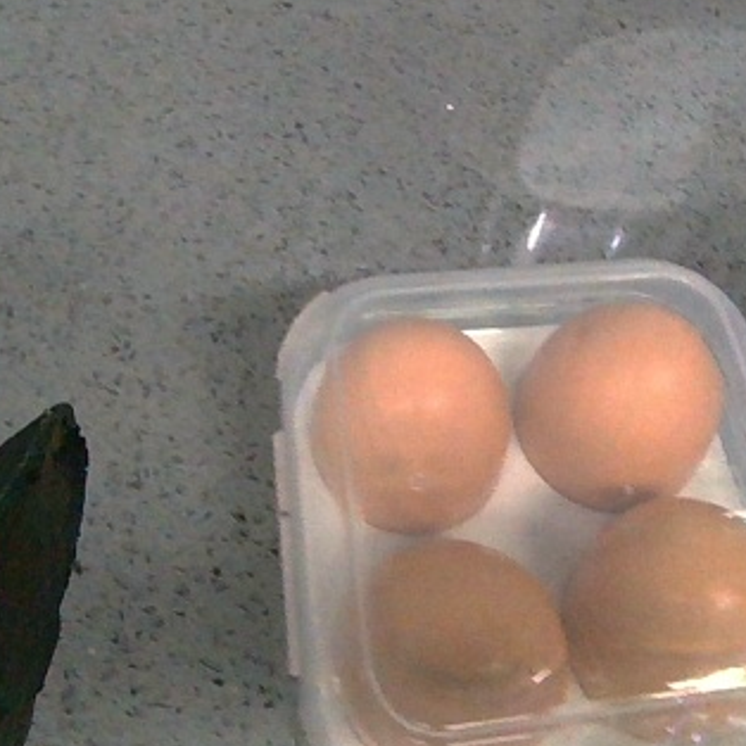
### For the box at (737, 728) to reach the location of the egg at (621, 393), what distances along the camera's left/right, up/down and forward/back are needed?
0.014 meters to the left; 0.054 meters up; 0.028 meters forward

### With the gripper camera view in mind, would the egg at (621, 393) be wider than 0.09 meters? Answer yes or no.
no

